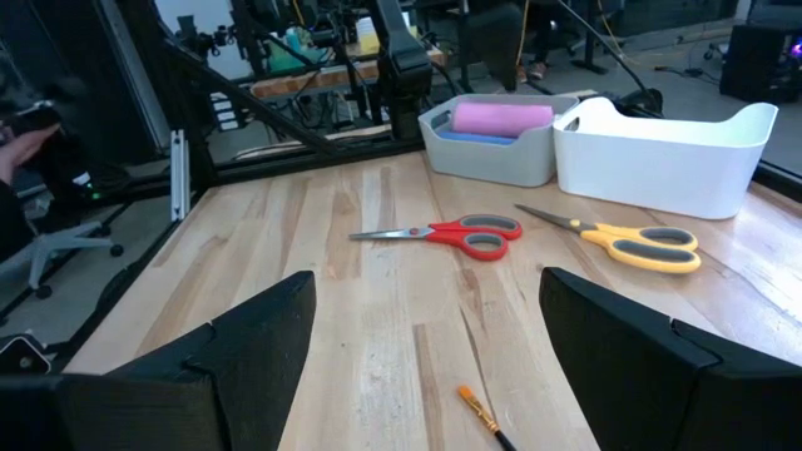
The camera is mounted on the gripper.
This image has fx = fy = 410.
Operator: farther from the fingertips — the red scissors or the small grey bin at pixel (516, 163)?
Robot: The small grey bin
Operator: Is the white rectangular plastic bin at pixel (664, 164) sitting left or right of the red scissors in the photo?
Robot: Right
